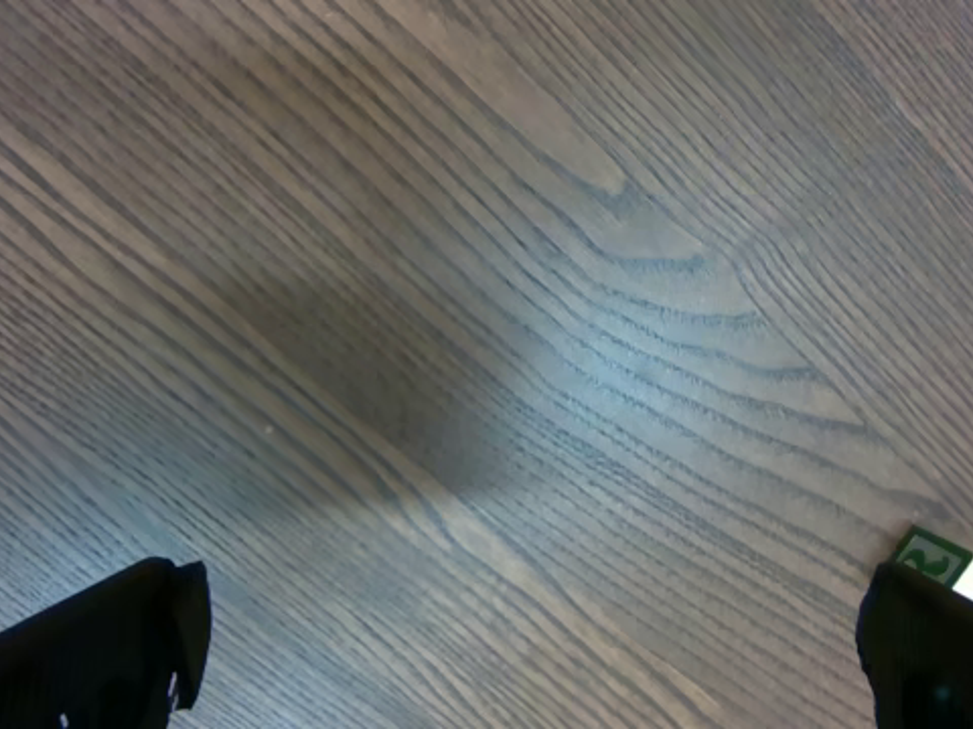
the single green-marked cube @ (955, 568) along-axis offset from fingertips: 11.1 cm
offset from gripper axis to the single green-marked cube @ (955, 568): right by 16.4 cm, then down by 9.9 cm
